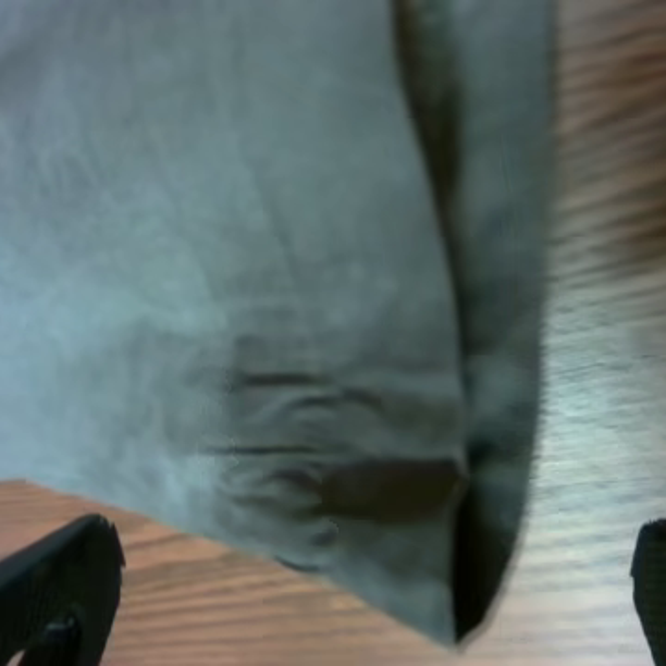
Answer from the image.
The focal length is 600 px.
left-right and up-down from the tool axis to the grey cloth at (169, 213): Left 50 mm and up 37 mm.
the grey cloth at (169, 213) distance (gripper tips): 94 mm.
